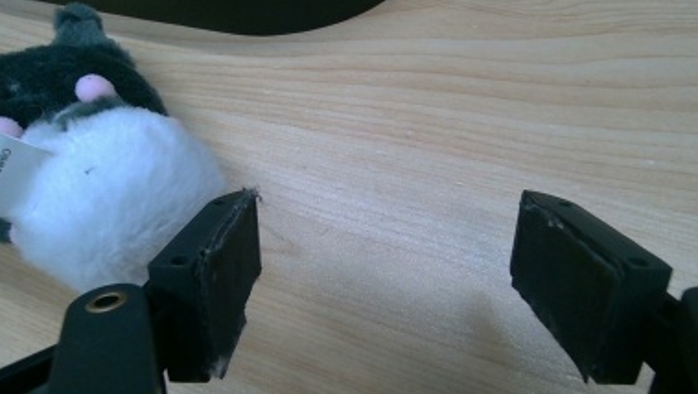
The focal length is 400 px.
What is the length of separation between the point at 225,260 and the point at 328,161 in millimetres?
77

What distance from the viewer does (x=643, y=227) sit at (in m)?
0.123

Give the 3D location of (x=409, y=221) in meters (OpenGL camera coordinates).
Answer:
(0.020, -0.008, -0.133)

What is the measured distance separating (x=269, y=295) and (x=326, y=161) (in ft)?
0.175

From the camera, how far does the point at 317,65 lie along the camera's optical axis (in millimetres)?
177

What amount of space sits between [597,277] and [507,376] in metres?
0.049

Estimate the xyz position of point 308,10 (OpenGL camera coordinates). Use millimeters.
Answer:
(-18, 84, -181)

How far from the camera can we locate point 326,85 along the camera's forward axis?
0.170 meters

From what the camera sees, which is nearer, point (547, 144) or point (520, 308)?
point (520, 308)

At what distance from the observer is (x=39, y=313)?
0.427 ft

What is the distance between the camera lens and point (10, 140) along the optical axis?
87 millimetres

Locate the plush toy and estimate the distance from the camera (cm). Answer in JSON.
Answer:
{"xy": [81, 157], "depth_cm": 9.5}

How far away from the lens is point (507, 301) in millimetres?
116

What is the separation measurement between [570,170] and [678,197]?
3.3 centimetres

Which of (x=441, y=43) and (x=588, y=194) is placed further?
(x=441, y=43)

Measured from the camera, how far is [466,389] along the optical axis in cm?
10.5

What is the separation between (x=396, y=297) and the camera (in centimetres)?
12.0

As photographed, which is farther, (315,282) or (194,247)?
(315,282)
